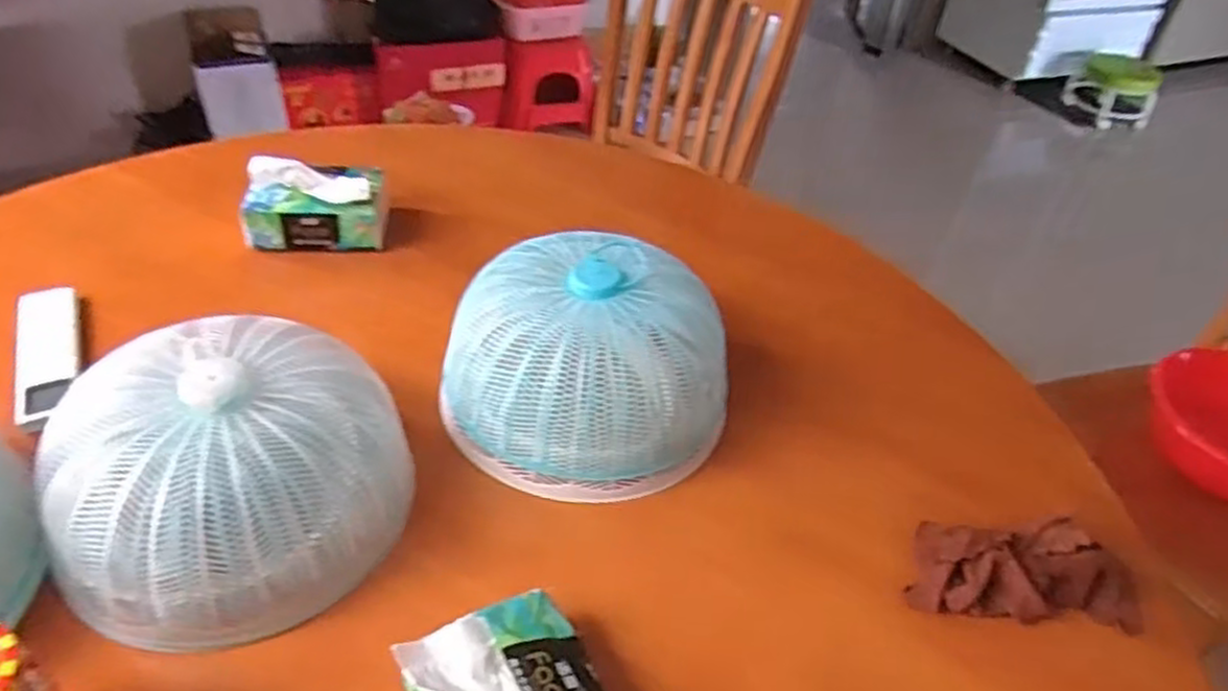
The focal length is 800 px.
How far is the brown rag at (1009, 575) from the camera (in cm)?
59.6
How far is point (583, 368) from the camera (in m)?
0.606
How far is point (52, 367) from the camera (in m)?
0.698
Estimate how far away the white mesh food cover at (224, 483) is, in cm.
56.5
